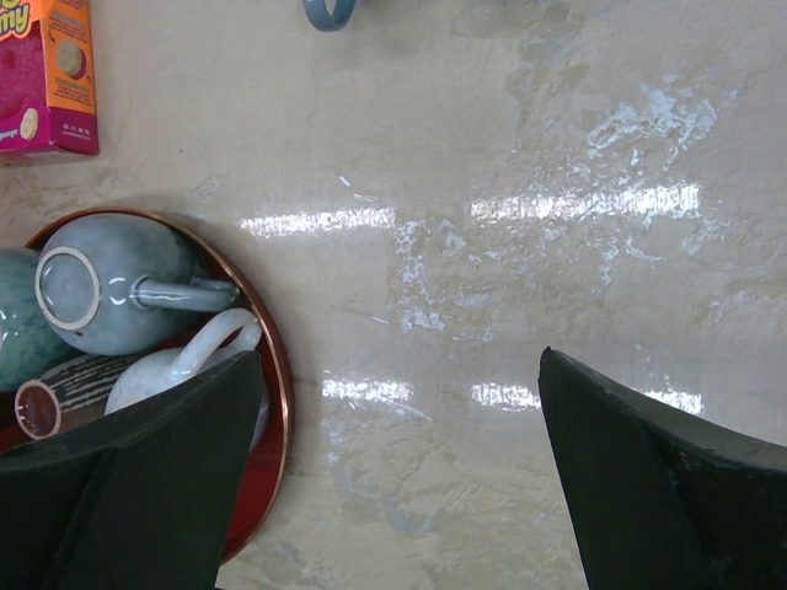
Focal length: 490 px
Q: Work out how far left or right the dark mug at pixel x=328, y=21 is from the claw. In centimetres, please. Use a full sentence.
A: With respect to the gripper tips, the lateral displacement of the dark mug at pixel x=328, y=21 is 4.0 centimetres to the left.
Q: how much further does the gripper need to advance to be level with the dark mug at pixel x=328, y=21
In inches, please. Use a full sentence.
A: The approach-axis offset between the TCP and the dark mug at pixel x=328, y=21 is 8.3 inches.
